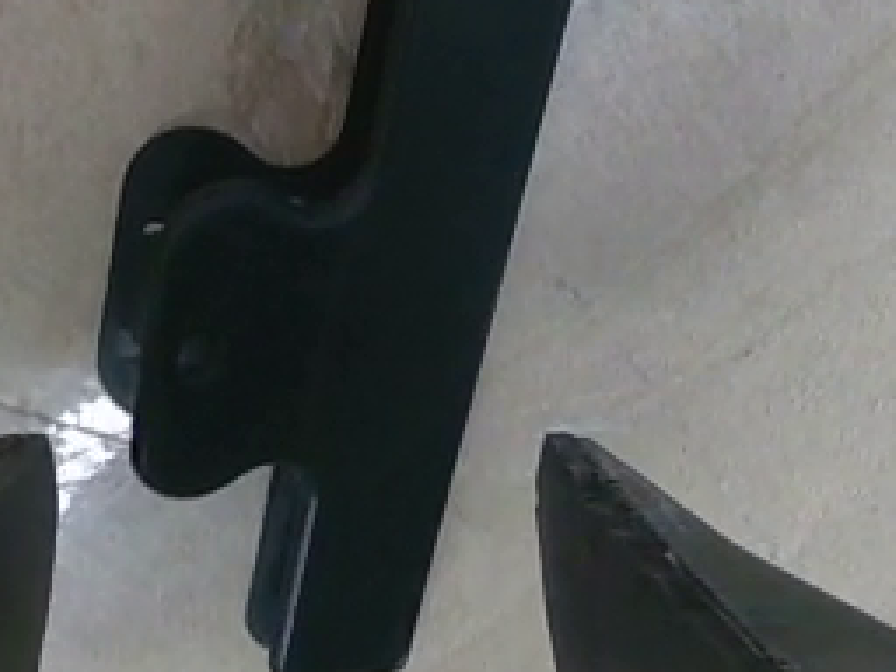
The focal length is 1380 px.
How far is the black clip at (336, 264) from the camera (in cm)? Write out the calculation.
Real size ≈ 4.4 cm
Edges: (121, 210), (495, 304)
Size in pixels = √((495 − 121)² + (304 − 210)²) = 386 px
Distance from the camera = focal length × real size ÷ size in pixels = 1380 × 4.4 ÷ 386 = 15.7 cm
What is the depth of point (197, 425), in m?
0.15
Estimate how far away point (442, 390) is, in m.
0.16
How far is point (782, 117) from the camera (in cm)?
15.9
